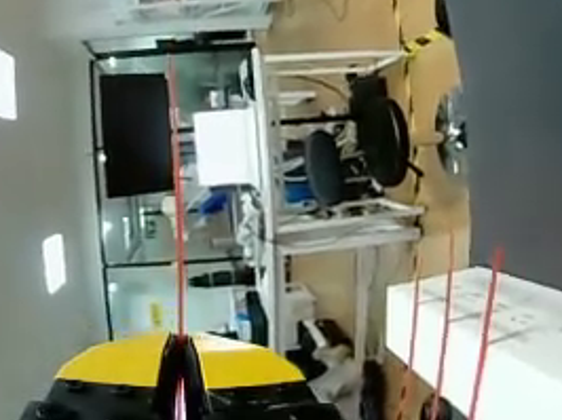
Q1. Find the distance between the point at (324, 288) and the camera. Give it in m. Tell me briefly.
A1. 3.81 m.

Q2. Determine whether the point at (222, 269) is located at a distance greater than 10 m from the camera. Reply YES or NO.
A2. NO.

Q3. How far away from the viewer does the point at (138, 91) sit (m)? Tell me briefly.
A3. It's about 2.04 m away.

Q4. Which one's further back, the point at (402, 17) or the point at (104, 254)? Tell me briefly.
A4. The point at (104, 254) is further away.

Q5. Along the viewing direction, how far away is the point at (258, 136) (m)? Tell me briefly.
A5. I'd say 1.92 m.

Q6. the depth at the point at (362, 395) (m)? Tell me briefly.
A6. That's 2.56 m.

